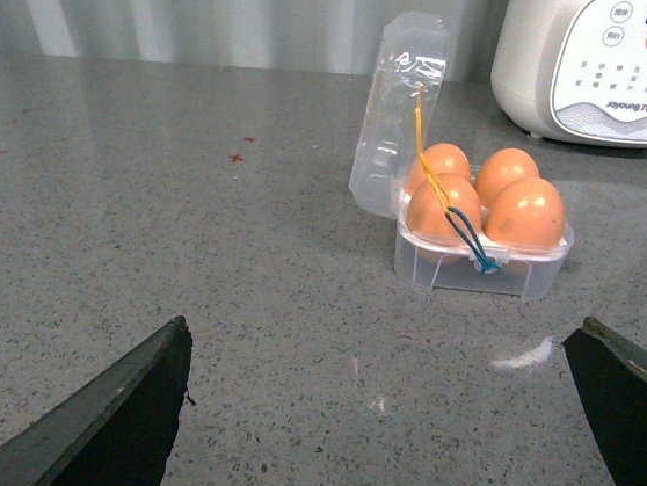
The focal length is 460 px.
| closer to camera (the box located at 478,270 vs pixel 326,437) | Pixel 326,437 |
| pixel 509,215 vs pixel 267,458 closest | Pixel 267,458 |
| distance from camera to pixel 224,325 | 24 centimetres |
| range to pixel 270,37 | 69 centimetres |
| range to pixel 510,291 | 26 centimetres |
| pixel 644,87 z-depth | 41 centimetres |
